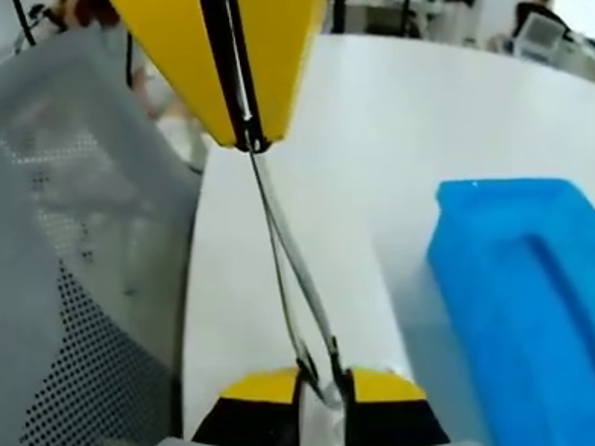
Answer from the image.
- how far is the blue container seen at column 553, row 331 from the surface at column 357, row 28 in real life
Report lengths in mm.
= 2697
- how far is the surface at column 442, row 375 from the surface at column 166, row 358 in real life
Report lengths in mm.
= 160
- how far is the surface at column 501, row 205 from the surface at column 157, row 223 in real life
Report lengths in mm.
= 232
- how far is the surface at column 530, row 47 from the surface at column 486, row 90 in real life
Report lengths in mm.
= 2535
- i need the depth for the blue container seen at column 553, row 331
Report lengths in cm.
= 14.4
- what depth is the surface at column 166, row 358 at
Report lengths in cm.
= 17.7
